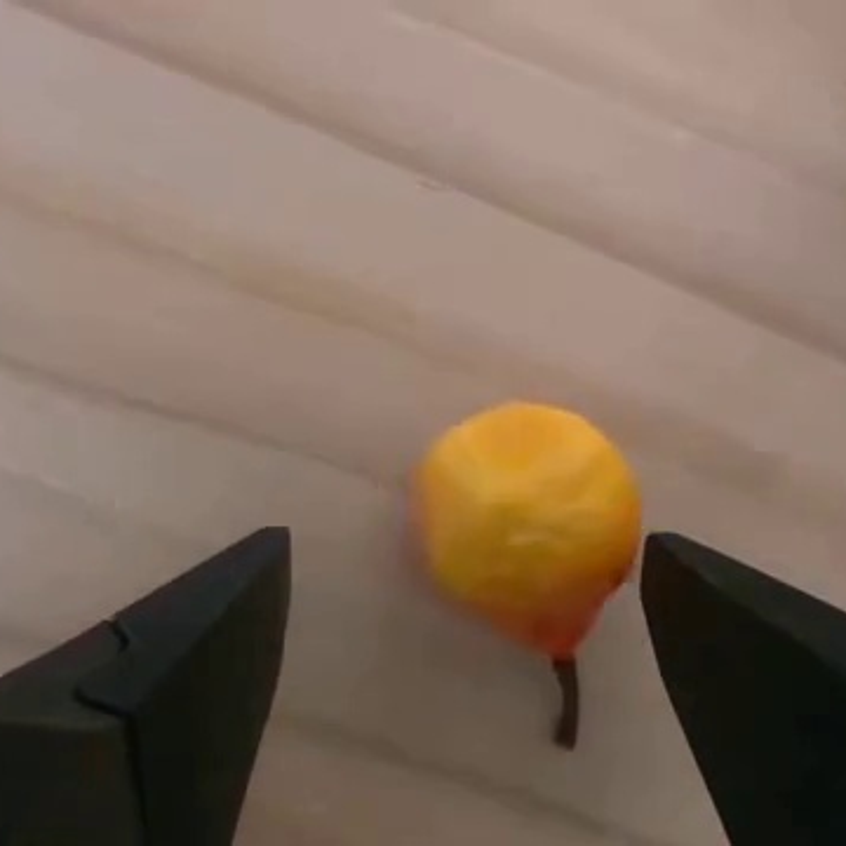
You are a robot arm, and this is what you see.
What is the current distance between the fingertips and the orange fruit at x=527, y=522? 1.5 cm
